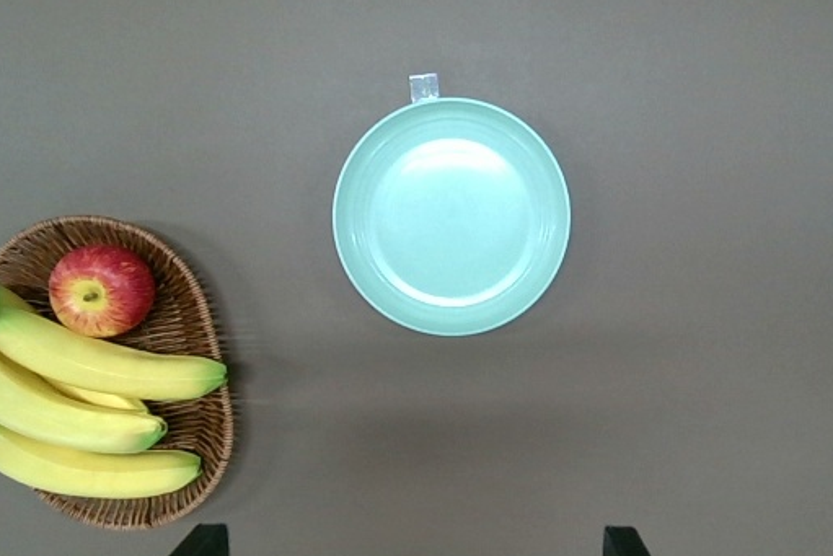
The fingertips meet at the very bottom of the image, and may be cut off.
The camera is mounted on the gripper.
Measure how far the mint-green plate located at (x=450, y=199) is from the gripper's fingertips.
[1] 40.6 centimetres [2] 58.8 centimetres
1
